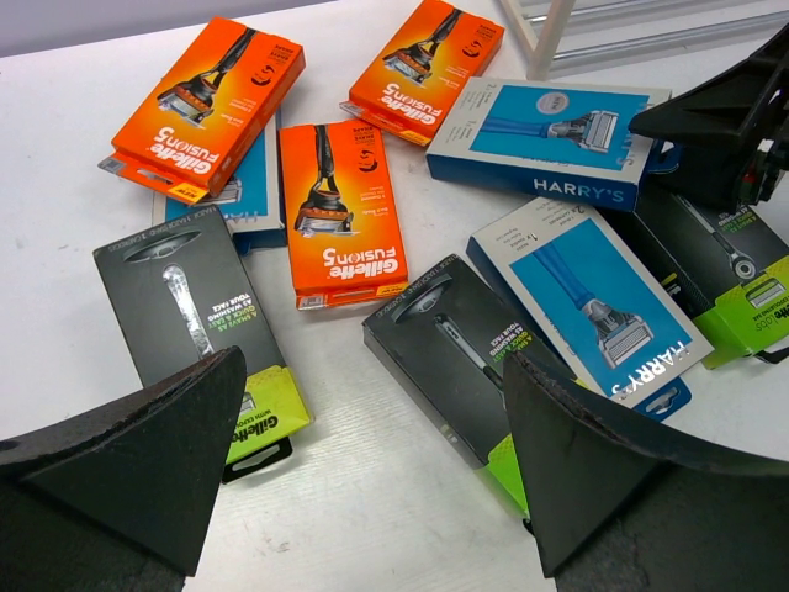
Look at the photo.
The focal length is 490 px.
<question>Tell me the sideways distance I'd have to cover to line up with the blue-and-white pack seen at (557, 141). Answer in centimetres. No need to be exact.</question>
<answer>Right: 14 centimetres.</answer>
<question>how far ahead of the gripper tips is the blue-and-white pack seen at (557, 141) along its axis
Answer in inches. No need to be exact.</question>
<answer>12 inches.</answer>
